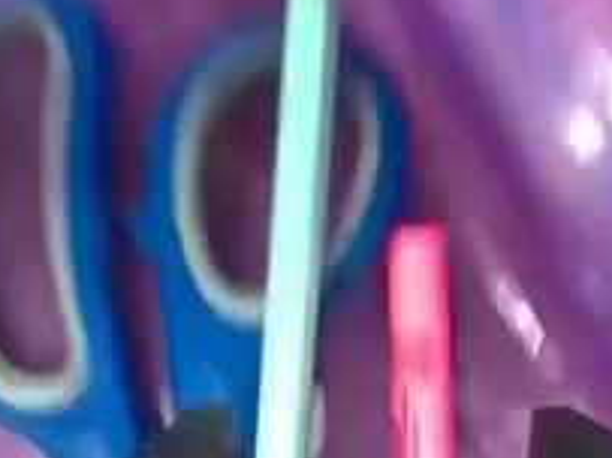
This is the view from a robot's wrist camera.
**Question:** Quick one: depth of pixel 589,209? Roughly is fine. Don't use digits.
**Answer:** fifteen centimetres

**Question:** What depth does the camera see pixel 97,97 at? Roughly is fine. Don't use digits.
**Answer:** fifteen centimetres

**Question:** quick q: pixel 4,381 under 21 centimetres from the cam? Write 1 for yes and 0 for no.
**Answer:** 1

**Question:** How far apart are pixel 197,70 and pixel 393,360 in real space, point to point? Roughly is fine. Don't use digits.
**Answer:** five centimetres

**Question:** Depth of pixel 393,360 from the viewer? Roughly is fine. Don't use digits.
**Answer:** fourteen centimetres

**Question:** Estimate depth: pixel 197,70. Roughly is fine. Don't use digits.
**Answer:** fourteen centimetres

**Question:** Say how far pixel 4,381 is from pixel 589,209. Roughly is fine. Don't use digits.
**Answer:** nine centimetres

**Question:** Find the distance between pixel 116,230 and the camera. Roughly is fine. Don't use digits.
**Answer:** fifteen centimetres

